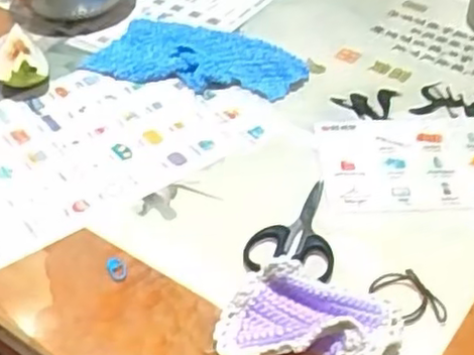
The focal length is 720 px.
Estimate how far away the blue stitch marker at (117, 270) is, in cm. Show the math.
Edges: (116, 257), (116, 281)
Actual span parallel to the image plane ≈ 1.9 cm
Span in pixels = 281 - 257 = 24 px
Distance from the camera = focal length × actual span / span in pixels = 720 × 1.9 / 24 = 57.0 cm
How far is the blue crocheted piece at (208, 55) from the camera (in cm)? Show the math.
Edges: (108, 45), (308, 77)
Actual span parallel to the image plane ≈ 21.7 cm
Span in pixels = √((308 - 108)² + (77 - 45)²) = 203 px
Distance from the camera = focal length × actual span / span in pixels = 720 × 21.7 / 203 = 77.0 cm
